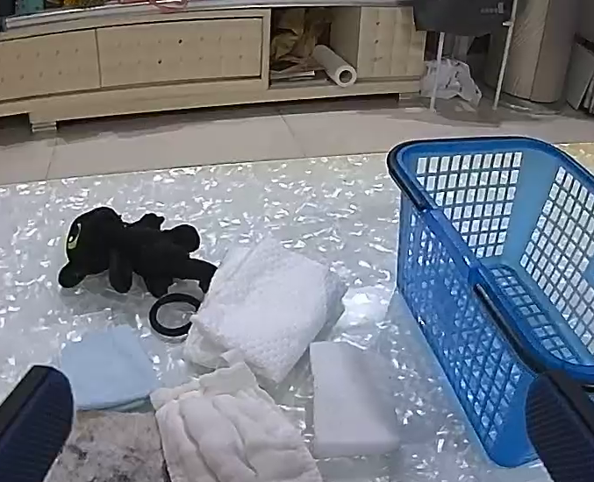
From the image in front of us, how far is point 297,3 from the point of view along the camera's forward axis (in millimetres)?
1588

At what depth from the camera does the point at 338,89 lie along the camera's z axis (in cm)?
181.2

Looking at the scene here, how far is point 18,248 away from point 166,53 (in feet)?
4.058

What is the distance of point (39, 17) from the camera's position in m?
1.370

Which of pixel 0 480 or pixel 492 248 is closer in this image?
pixel 0 480

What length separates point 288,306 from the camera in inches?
16.36

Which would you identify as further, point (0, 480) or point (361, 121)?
point (361, 121)

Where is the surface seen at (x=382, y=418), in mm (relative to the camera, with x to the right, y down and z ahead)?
(58, 121, 350)

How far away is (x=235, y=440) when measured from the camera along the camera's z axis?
0.327m

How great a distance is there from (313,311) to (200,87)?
1.406 metres

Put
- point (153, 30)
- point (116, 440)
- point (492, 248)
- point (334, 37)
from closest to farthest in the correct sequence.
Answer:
point (116, 440), point (492, 248), point (153, 30), point (334, 37)

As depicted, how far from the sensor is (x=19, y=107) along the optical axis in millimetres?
1526

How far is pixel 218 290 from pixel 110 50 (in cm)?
135.4

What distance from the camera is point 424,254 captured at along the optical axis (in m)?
0.390

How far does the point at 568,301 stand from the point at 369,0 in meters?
1.476

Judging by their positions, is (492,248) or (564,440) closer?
(564,440)

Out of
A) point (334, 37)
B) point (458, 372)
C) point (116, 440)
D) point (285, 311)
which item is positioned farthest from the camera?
point (334, 37)

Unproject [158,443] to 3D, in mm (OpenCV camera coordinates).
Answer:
(-94, 138, 339)

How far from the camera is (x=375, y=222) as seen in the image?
566 millimetres

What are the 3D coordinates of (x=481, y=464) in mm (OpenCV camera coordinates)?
(127, 156, 336)

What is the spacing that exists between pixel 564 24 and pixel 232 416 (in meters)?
2.099

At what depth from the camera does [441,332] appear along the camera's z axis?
39.0 cm

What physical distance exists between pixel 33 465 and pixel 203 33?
165.3 cm
